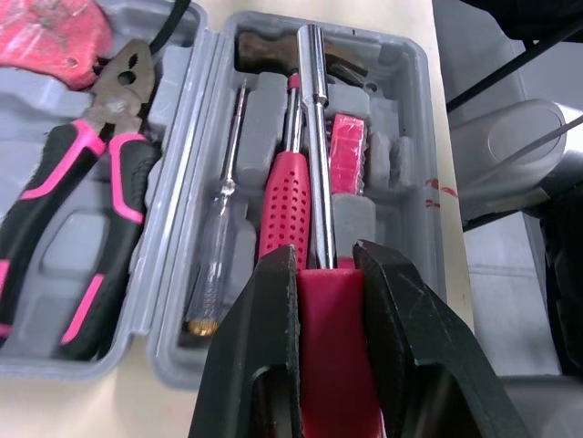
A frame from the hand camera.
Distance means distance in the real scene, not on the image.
Please estimate how far point (344, 116) lies from point (90, 337). Don't use digits.
=> Fifteen centimetres.
ok so point (483, 203) and point (344, 116), which one is further away from the camera in this shot
=> Point (483, 203).
Now find how far point (295, 238) is from point (123, 403). Don't use digits.
=> Nine centimetres.
How much is the distance from point (483, 203) to point (322, 157)? Don't use digits.
=> Twenty-seven centimetres.
Is point (322, 157) at less than 30 centimetres from the camera? Reply YES or NO.
=> YES.
Is it the case that point (241, 88) lies farther from the camera than point (295, 238)? Reply YES or NO.
=> YES.
If I'm looking through this camera, how far away is point (90, 337)? Don't use digits.
=> Thirteen centimetres.
